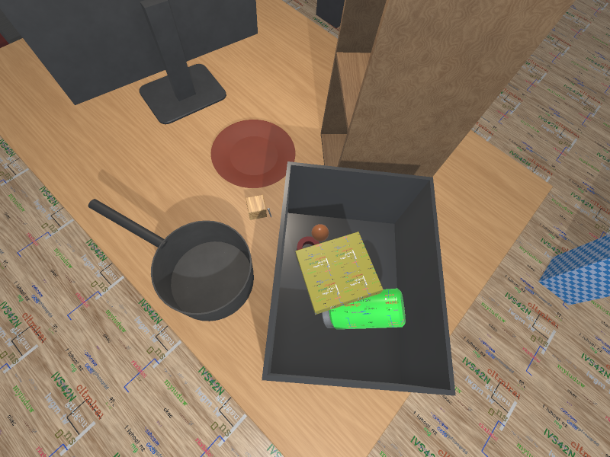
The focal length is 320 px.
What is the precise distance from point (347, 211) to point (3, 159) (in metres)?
1.800

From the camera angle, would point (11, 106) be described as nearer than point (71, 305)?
Yes

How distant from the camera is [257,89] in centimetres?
100.8

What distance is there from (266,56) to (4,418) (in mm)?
1593

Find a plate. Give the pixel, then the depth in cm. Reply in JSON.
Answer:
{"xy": [252, 153], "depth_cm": 90.4}

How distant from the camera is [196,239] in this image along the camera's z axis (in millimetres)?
755

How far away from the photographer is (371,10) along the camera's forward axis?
0.621 meters

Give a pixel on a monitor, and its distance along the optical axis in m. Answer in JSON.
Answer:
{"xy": [133, 46], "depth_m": 0.779}

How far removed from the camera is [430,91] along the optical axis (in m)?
0.528

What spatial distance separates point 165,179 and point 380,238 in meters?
0.592

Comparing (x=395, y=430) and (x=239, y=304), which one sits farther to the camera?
(x=395, y=430)

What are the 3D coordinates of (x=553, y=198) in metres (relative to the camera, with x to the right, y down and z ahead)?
(1.355, -0.164, 1.742)

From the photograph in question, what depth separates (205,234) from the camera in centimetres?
75.0

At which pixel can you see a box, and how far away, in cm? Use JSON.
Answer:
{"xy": [338, 273], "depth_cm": 59.4}

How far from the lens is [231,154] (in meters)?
0.898

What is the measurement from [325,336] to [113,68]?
83.0cm

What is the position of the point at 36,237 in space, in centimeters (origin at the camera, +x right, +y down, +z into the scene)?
(-120.8, 3.9, 143.5)

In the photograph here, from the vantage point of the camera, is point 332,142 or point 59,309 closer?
point 332,142

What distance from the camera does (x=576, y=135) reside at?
194.5 cm

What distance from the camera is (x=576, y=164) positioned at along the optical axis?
1851 mm

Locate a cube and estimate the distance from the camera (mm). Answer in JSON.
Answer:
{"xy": [256, 207], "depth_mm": 792}
